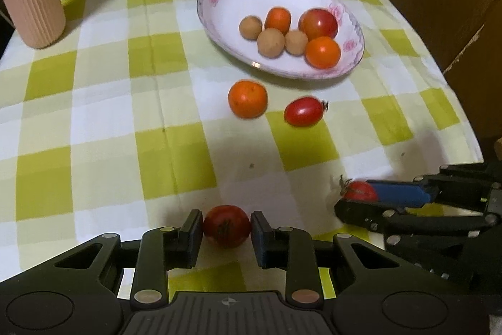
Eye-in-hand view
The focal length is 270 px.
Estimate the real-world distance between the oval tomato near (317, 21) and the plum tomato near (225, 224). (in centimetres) Around 21.3 cm, point to point.
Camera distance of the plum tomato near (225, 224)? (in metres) 0.146 m, roughly.
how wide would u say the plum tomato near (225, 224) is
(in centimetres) Around 2.7 cm, I'd say.
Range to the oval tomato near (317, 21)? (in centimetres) Looks like 23.3 cm.
